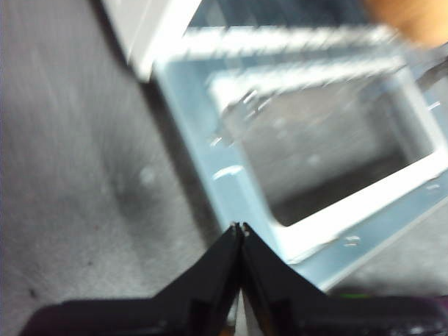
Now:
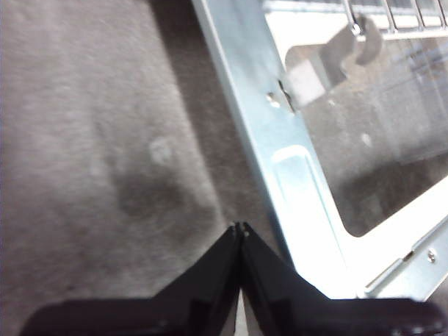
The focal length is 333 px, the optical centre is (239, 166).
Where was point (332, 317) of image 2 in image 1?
on the gripper
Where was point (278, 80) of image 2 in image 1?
[217, 122]
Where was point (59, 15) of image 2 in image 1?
[79, 96]
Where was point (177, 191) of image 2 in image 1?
[160, 202]
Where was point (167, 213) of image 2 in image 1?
[153, 217]
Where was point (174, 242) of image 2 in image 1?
[158, 236]
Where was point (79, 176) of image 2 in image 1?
[94, 194]
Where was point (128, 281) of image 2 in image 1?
[127, 260]
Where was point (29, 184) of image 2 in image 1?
[63, 200]
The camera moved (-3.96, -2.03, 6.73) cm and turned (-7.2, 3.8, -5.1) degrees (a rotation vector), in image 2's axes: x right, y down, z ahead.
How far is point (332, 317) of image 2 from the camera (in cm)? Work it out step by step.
Match in image 1: it moves with the camera, so can't triangulate
Estimated depth ≈ 5.3 cm
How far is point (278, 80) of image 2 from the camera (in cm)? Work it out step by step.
Match in image 1: (217, 122)
Lens distortion: small
Corrected for the turn = (217, 122) rotated by (7.2, -3.8, 5.1) degrees = (200, 75)
Parallax in x = 200 - 278 = -78 px
Pixels from centre = 200 - 239 = -39 px
Depth = (focal length * move right - pixels from centre * move ahead) / parallax = (333 * (-3.96) - (-39) * 6.73) / (-78) = (-1318.68 - (-262.47)) / (-78) = -1056.21 / (-78) = 13.5 cm
